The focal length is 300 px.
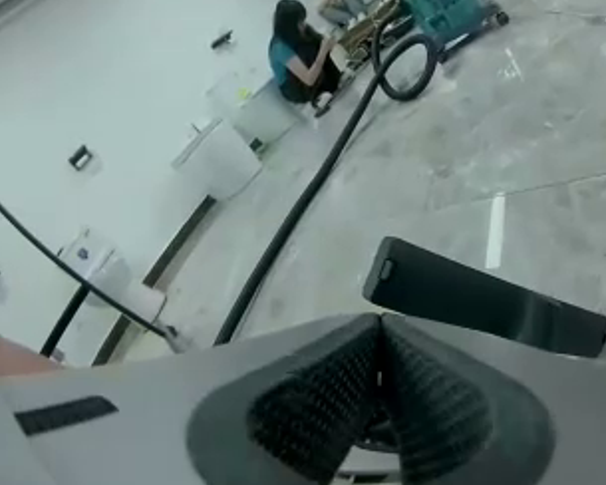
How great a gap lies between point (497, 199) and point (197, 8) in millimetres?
3361

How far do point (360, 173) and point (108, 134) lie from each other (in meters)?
2.304

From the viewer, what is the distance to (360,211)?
0.755m

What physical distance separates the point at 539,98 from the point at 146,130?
2729mm

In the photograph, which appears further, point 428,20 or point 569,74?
point 428,20

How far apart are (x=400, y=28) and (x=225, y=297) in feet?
6.610

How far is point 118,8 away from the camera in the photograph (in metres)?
2.120

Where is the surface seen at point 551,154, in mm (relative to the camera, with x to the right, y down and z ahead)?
(410, -131, 375)

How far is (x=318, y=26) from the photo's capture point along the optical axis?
3295 millimetres

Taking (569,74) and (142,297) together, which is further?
(142,297)

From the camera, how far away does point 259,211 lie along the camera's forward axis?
1.472 m

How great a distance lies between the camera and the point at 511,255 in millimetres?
365

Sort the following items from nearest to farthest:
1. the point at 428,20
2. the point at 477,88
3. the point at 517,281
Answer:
the point at 517,281 → the point at 477,88 → the point at 428,20

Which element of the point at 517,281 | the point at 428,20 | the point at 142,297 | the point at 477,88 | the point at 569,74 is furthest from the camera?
the point at 142,297

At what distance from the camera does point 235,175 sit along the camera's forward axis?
6.880 ft

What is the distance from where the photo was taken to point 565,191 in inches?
12.99

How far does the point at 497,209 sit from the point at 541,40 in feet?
1.977

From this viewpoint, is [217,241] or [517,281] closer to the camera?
[517,281]

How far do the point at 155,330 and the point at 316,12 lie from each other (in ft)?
13.250

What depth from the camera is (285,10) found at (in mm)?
1530

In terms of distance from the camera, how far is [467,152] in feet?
1.817

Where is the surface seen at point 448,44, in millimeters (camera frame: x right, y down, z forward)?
(553, -777, 921)

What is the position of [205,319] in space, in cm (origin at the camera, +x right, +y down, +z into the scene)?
(-35.9, 28.4, 115.3)
